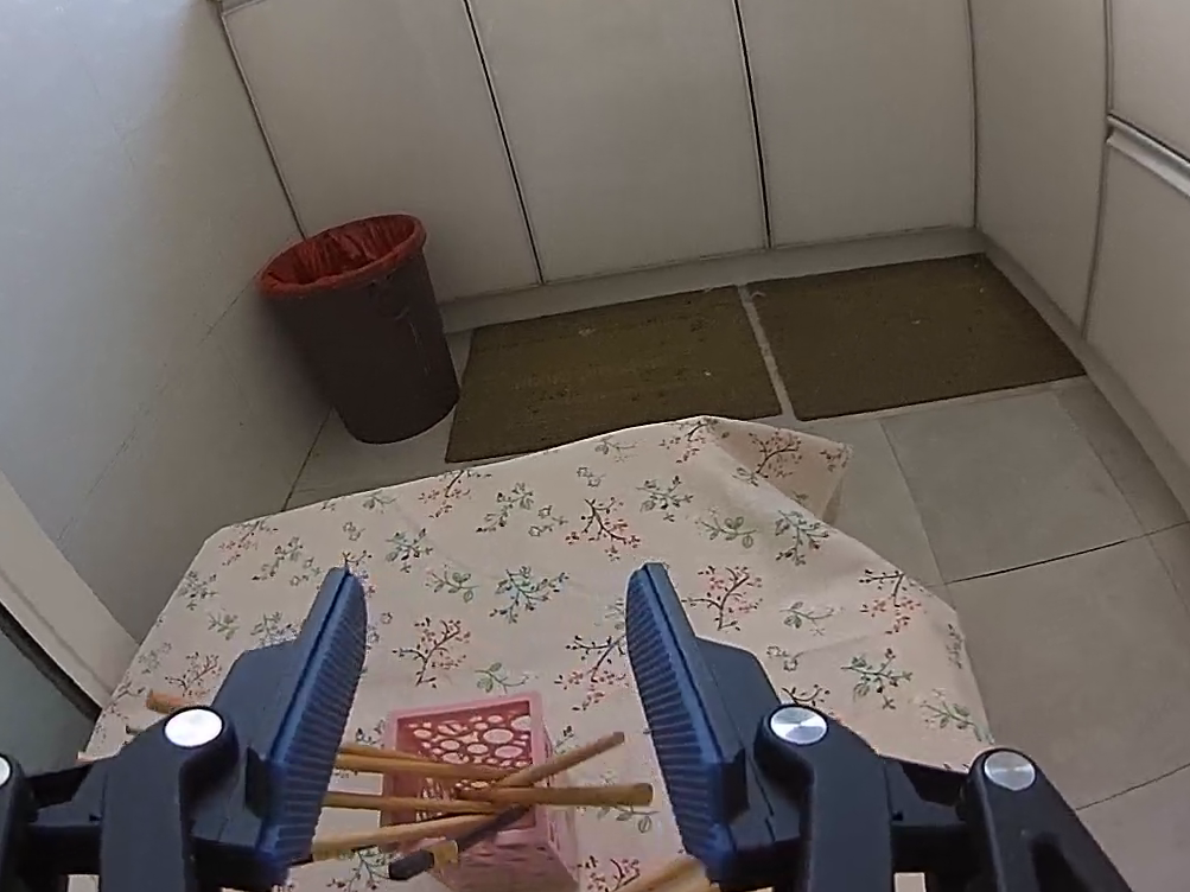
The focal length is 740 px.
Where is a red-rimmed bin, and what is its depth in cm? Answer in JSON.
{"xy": [348, 291], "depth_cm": 99.5}
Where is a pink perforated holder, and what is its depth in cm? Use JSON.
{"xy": [500, 731], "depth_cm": 32.4}
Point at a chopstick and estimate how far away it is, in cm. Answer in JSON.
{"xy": [672, 870], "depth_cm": 32.1}
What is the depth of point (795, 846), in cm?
6.4
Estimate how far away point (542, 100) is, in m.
1.078
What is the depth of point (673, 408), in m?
1.052
